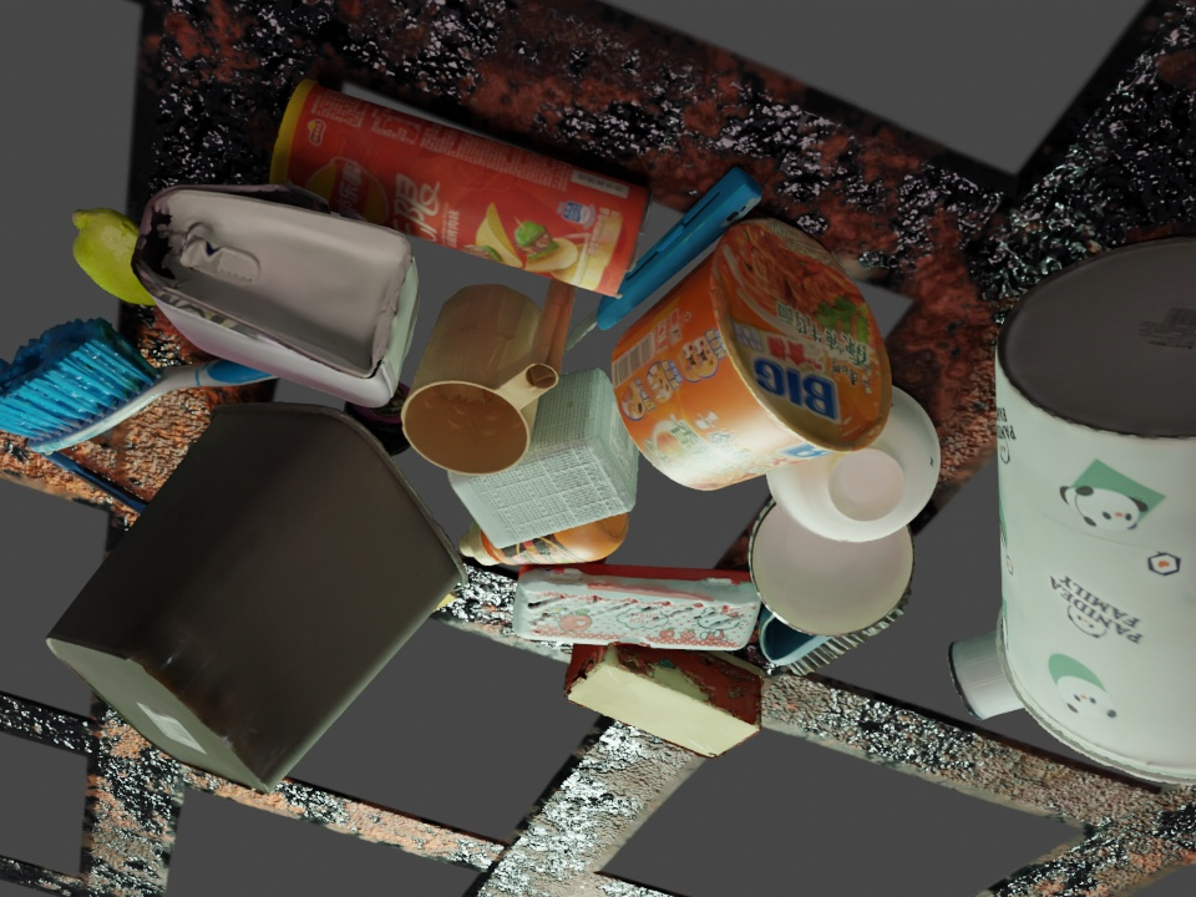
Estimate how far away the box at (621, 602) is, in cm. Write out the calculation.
Opposite edges: (514, 601), (759, 612)
True span ~ 20.0 cm
Span in the image = sqrt((759 - 514)**2 + (612 - 601)**2) = 245 px
Focal length ~ 1140 px
Depth = focal length * true span / span in the image = 1140 * 20.0 / 245 = 93.1 cm
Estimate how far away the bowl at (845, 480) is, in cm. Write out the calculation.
Opposite edges: (789, 516), (931, 420)
True span ~ 11.4 cm
Span in the image = sqrt((931 - 789)**2 + (516 - 420)**2) = 171 px
Depth = focal length * true span / span in the image = 1140 * 11.4 / 171 = 76.0 cm
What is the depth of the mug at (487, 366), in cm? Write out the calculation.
Opposite edges: (551, 281), (475, 475)
True span ~ 13.7 cm
Span in the image = sqrt((551 - 475)**2 + (475 - 281)**2) = 208 px
Depth = focal length * true span / span in the image = 1140 * 13.7 / 208 = 75.1 cm
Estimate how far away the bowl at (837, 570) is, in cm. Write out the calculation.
Opposite edges: (748, 563), (914, 563)
True span ~ 12.2 cm
Span in the image = 914 - 748 = 166 px
Depth = focal length * true span / span in the image = 1140 * 12.2 / 166 = 83.8 cm
